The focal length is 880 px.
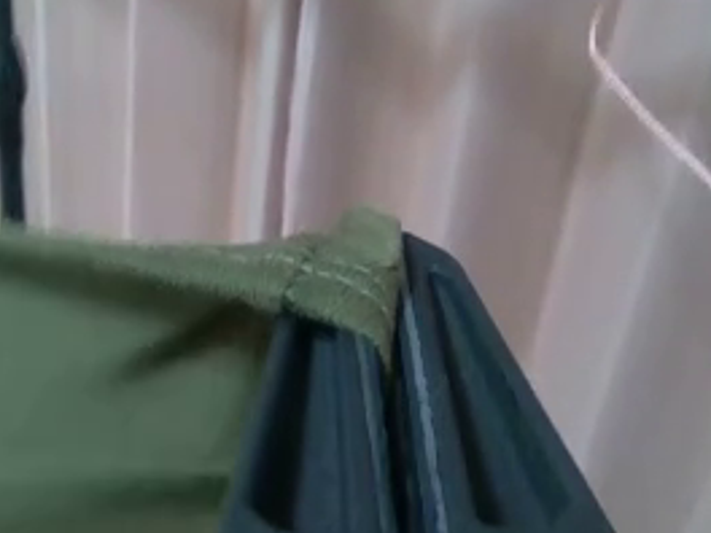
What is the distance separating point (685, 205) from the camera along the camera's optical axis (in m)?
0.708

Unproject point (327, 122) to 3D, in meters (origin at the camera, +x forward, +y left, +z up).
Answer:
(0.813, 0.026, 0.132)

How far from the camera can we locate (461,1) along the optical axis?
2.372 feet

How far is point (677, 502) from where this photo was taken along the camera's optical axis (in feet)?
2.673

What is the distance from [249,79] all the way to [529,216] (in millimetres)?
301

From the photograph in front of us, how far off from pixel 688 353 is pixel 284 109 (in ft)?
1.395

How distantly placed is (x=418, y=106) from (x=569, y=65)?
138 mm

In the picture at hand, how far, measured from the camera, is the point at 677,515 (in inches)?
32.27

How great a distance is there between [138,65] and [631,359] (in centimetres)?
55.0

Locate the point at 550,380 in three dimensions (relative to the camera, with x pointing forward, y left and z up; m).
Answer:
(0.829, -0.183, -0.108)

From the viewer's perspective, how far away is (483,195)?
2.557 feet

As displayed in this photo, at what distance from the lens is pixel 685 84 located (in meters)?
0.673

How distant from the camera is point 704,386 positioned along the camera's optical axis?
75.8cm

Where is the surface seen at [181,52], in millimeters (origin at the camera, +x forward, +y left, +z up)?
(854, 169, 208)

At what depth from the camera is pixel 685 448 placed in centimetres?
78.9

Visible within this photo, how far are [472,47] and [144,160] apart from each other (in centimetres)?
38.4

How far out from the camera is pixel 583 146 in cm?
72.5

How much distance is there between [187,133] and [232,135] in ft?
0.163
